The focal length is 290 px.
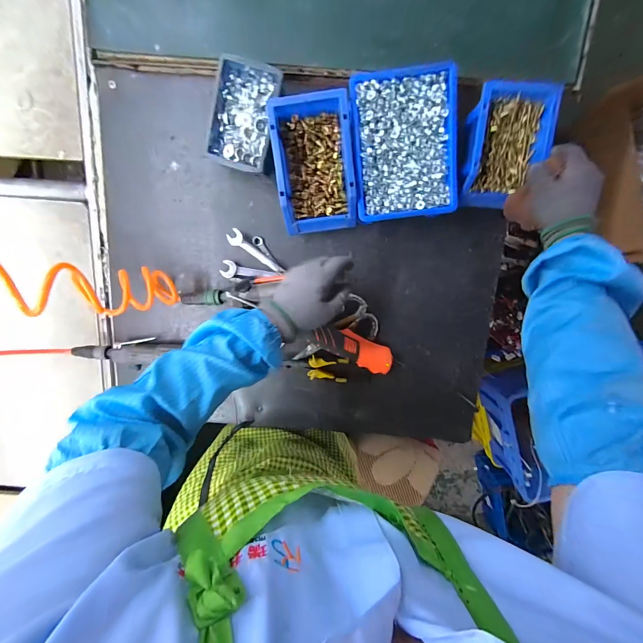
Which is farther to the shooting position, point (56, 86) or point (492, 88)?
point (56, 86)

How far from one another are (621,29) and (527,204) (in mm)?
1759

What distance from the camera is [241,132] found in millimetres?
449

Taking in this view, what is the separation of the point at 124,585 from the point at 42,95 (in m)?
0.716

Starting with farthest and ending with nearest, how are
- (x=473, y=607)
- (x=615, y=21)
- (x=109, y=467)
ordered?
1. (x=615, y=21)
2. (x=109, y=467)
3. (x=473, y=607)

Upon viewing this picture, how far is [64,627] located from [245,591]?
79mm

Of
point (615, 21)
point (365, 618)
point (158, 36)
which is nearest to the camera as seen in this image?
point (365, 618)

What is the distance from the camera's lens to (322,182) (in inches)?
18.36

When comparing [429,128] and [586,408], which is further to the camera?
[429,128]

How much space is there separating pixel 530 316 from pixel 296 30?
0.540 metres

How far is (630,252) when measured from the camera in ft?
3.195

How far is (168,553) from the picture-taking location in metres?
0.189

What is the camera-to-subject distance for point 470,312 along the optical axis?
0.523 meters

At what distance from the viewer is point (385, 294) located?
0.532m

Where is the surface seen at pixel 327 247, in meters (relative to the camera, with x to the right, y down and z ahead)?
(0.010, -0.132, 0.519)

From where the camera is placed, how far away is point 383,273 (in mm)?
524

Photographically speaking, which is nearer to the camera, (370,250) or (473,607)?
(473,607)

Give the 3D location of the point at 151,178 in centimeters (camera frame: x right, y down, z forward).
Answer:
(-29.4, -24.7, 50.2)

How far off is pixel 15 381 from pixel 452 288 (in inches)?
36.34

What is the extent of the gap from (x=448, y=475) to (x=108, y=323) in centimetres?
163.4

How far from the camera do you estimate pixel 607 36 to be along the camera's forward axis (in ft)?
4.397

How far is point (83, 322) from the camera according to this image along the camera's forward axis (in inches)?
21.92

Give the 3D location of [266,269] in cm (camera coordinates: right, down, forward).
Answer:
(-9.9, -9.4, 52.6)
